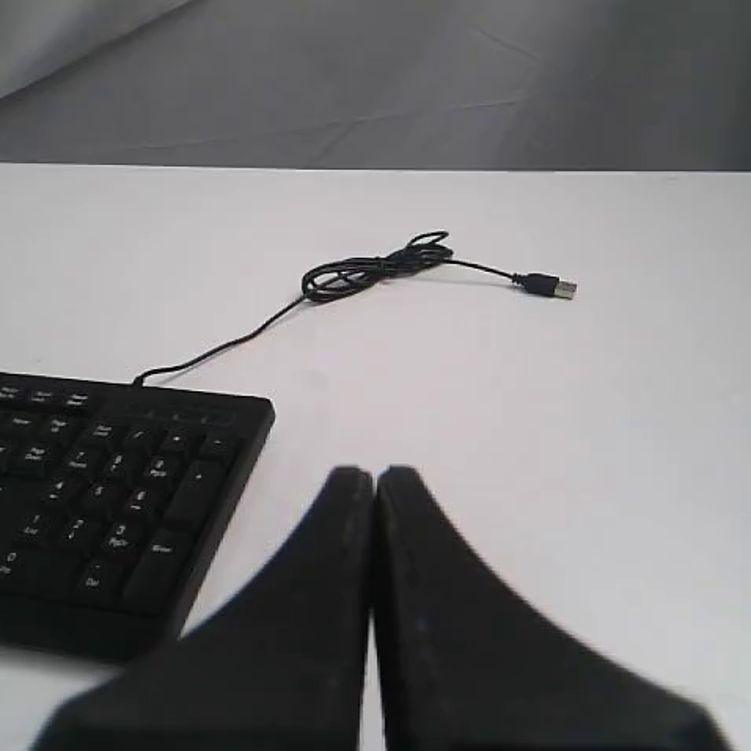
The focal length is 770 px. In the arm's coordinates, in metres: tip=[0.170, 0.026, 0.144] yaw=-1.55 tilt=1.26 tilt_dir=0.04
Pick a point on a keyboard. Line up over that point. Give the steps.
Keyboard: at (36, 495)
Spot straight below the gripper: below the picture
Gap right in the picture: about -0.147 m
Gap up in the picture: about 0.150 m
Picture right, in the arm's axes = (cos(yaw), sin(yaw)) = (cos(-1.55), sin(-1.55)) = (0.021, -1.000)
Picture up, in the arm's axes = (-sin(yaw), cos(yaw)) = (1.000, 0.021)
Move = gap right * picture right + gap up * picture up = -0.147 * (0.021, -1.000) + 0.150 * (1.000, 0.021) = (0.147, 0.150) m
Goal = tip + move = (0.170, 0.026) + (0.147, 0.150) = (0.317, 0.176) m
Distance to move = sqrt(0.147^2 + 0.150^2) = 0.210 m
Lined up before the move (within 0.02 m)? 0.210 >= 0.02, so no
